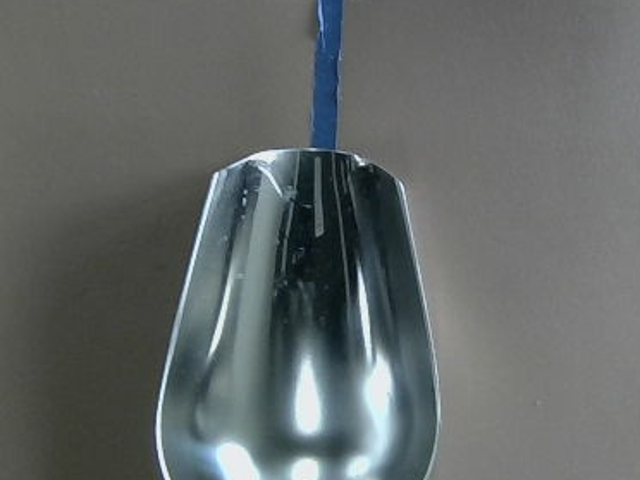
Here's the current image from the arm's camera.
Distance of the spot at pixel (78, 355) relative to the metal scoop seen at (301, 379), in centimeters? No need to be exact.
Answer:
about 9 cm
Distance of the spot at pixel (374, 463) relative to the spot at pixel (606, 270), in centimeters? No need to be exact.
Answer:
about 12 cm
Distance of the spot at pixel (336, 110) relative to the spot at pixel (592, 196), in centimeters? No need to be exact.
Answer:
about 10 cm
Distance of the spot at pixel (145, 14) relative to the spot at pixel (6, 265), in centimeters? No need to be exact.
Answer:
about 11 cm
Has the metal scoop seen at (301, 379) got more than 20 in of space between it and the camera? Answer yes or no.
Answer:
no
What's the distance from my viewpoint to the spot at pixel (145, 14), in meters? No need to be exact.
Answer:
about 0.31 m
